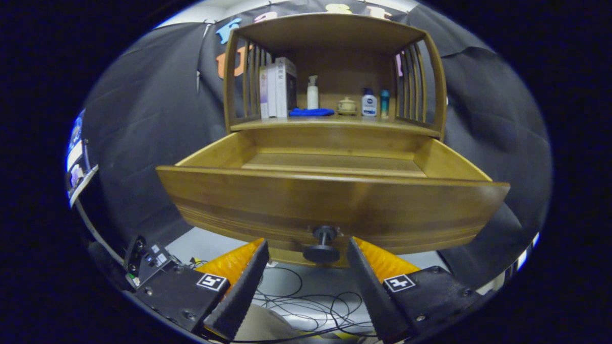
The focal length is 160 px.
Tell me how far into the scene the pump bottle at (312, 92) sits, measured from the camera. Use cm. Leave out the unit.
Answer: 58.1
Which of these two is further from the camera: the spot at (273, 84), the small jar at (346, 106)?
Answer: small jar at (346, 106)
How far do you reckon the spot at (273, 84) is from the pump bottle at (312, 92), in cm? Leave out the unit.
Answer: 17.3
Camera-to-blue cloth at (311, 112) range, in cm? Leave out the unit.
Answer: 54.5
